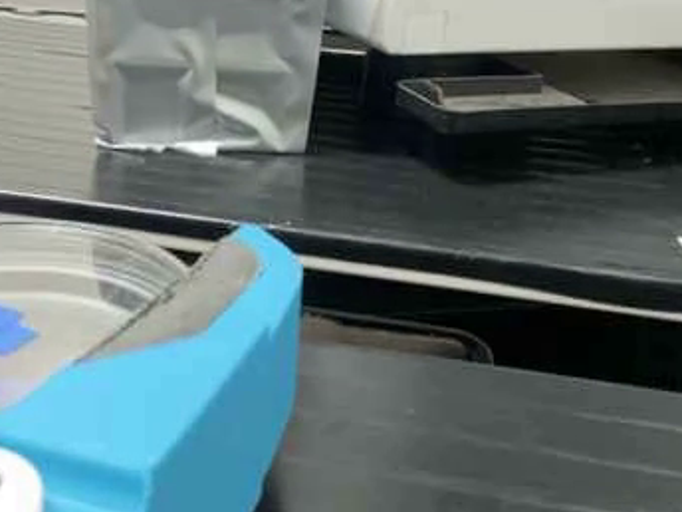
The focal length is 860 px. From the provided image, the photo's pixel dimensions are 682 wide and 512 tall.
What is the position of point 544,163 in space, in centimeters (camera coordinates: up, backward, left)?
(3.8, -36.4, -8.3)

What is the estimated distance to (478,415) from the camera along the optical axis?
0.638 ft

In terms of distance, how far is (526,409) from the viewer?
0.651 feet

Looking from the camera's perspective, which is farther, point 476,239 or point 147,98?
point 147,98

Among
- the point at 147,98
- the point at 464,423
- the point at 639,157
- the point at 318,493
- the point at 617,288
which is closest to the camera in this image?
the point at 318,493

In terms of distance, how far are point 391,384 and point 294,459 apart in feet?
0.113

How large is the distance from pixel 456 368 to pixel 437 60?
7.61 inches

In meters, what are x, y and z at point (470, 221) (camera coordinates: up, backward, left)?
(0.012, -0.308, -0.045)

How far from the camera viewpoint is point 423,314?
296mm

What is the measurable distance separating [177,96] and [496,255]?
0.458 feet

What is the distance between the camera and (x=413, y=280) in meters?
0.289

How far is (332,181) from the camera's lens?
1.078 feet

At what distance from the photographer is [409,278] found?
11.38 inches

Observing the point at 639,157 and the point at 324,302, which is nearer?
the point at 324,302

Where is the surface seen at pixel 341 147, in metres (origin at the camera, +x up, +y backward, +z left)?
(0.045, -0.362, -0.001)

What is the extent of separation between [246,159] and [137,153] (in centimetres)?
4.4

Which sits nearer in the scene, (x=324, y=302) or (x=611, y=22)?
(x=324, y=302)

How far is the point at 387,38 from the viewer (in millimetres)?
342

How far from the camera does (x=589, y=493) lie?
178 mm

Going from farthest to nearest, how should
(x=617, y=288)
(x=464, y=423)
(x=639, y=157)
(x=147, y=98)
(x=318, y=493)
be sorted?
(x=639, y=157)
(x=147, y=98)
(x=617, y=288)
(x=464, y=423)
(x=318, y=493)

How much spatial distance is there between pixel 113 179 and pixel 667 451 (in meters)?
0.204

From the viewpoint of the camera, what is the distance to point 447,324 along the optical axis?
0.971 ft

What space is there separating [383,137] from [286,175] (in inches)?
2.56
